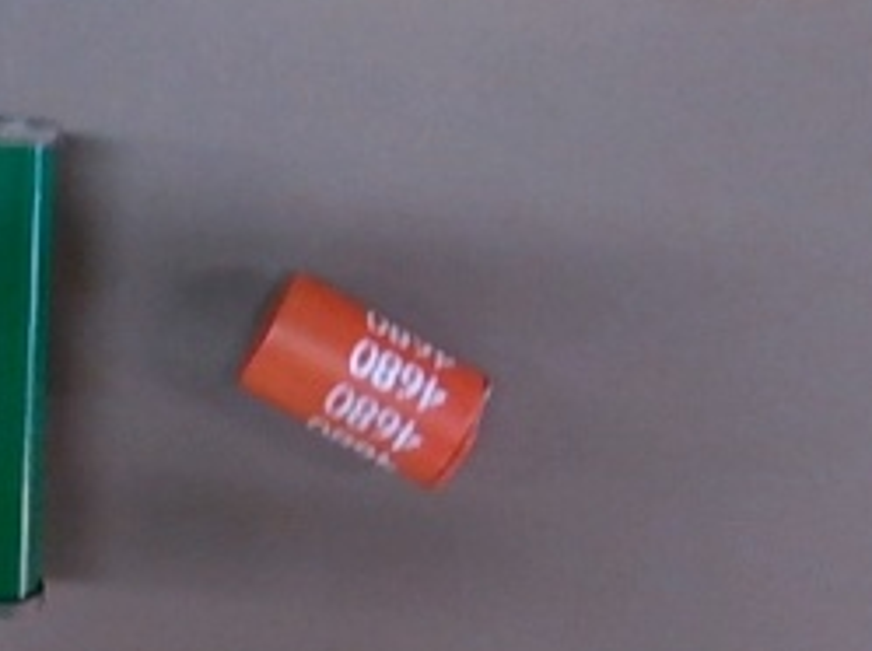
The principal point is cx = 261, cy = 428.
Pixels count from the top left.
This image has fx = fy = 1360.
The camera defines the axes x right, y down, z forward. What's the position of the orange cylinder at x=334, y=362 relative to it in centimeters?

(2.4, -2.2, 45.2)

